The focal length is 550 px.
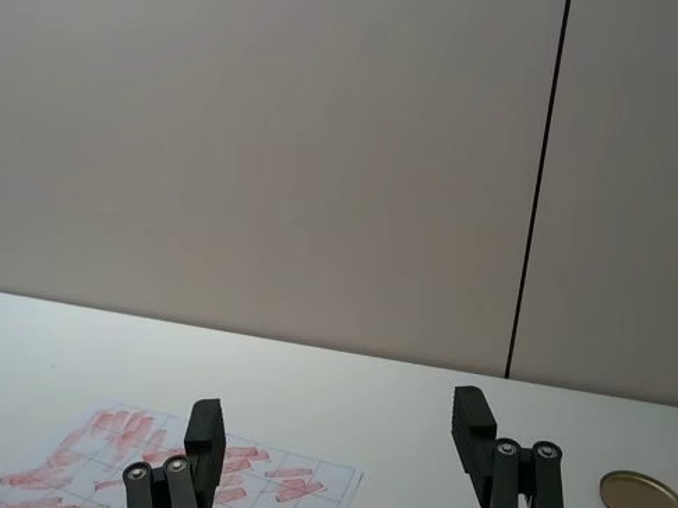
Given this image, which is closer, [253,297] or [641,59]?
[641,59]

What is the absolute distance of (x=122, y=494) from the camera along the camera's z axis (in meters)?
0.458

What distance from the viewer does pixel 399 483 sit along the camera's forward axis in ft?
1.580

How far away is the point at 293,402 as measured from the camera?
0.570 meters

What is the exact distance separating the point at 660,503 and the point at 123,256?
0.661 metres

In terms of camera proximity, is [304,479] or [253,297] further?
[253,297]

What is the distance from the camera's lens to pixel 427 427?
0.547 metres

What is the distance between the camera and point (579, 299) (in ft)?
1.982

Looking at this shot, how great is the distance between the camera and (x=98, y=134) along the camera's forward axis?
0.688 metres

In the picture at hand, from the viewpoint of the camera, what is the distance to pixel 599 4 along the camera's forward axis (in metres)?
0.517

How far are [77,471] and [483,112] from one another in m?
0.526

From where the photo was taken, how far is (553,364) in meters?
0.627

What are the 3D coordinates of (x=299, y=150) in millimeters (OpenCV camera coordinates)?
(-46, -120, 637)

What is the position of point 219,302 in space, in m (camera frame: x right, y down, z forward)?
(-0.155, 0.063, 0.710)

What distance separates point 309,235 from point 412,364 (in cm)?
19.6

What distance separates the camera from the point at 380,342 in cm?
67.0

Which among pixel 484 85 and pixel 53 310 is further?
pixel 53 310

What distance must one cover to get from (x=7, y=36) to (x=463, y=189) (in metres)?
0.574

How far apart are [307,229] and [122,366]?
0.869 ft

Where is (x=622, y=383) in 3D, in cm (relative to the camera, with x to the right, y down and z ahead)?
(31.8, 14.5, 61.4)

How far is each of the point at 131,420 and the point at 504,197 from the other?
1.478 feet
